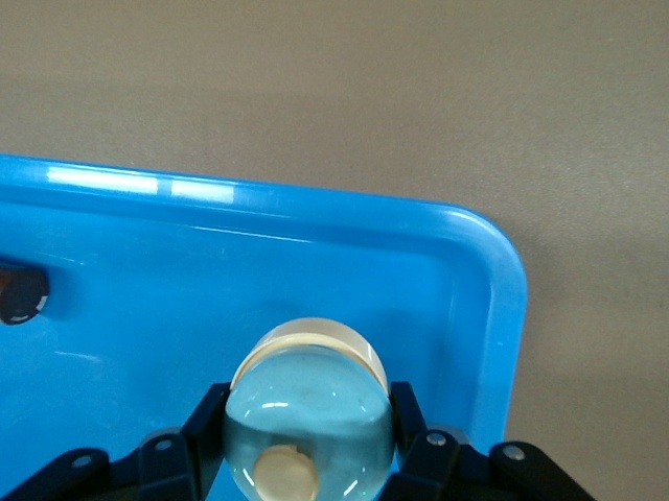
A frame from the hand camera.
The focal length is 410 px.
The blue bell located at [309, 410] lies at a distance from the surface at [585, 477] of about 159 mm.
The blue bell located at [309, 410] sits 119 mm from the camera.
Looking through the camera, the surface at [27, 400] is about 227 mm away.
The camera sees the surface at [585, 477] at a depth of 192 mm.
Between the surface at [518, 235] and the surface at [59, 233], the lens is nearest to the surface at [518, 235].
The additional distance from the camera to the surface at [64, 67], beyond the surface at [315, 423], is 91 mm.
